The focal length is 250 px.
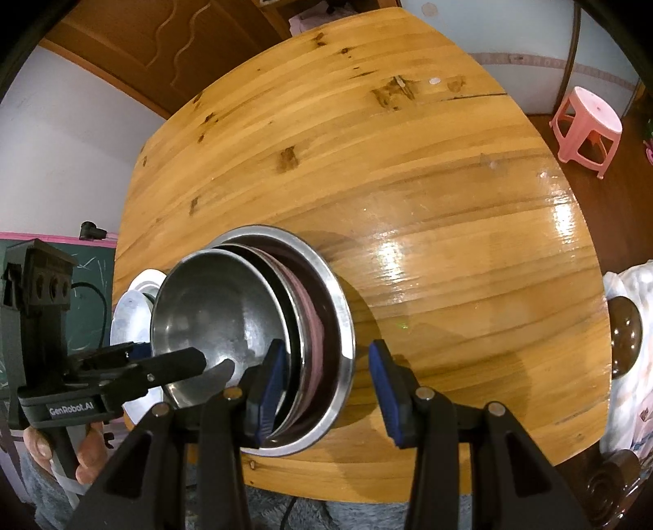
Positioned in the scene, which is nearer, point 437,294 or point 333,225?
point 437,294

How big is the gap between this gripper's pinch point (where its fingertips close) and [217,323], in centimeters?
7.2

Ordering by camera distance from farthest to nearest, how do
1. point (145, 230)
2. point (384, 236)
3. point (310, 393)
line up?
point (145, 230) → point (384, 236) → point (310, 393)

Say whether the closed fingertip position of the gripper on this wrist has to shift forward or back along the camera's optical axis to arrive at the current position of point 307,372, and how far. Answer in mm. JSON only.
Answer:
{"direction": "back", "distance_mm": 19}

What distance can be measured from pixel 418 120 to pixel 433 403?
21.5 centimetres

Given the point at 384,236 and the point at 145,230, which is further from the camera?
the point at 145,230

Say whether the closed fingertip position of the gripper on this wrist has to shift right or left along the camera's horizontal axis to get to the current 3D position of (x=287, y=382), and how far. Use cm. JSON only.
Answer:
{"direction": "left", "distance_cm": 2.0}

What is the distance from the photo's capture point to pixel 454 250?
15.2cm

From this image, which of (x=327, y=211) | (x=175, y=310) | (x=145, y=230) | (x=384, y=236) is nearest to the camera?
(x=175, y=310)

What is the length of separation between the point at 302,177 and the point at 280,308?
0.469 feet

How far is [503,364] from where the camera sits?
0.418ft

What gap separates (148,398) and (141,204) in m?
0.334

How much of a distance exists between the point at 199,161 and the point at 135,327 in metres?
0.247

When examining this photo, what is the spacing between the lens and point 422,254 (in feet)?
0.527

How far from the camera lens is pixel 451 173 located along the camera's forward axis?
160 mm

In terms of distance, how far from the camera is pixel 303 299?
0.122 m

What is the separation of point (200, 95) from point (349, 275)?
51.2 cm

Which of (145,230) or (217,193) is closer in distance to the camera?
(217,193)

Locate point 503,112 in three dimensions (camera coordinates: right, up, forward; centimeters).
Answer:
(16.1, 15.3, 14.5)

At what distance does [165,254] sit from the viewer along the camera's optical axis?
0.277m

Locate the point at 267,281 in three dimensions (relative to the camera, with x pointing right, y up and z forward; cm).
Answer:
(-2.9, -0.1, 11.6)

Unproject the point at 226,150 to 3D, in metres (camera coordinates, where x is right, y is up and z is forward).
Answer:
(-0.128, 0.164, 0.266)

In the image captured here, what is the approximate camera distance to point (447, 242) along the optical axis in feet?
0.509

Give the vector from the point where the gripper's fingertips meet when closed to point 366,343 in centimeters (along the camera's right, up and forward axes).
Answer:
(2.6, -0.7, 3.6)

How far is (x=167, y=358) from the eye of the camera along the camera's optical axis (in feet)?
0.410

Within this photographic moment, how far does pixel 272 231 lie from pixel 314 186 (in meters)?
0.079

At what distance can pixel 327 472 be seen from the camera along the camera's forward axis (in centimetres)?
15.7
